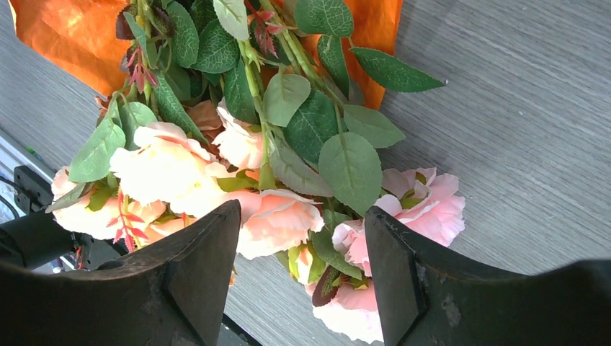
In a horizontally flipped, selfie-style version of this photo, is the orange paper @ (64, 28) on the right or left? right
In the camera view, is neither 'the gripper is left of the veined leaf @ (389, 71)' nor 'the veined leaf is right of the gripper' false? yes
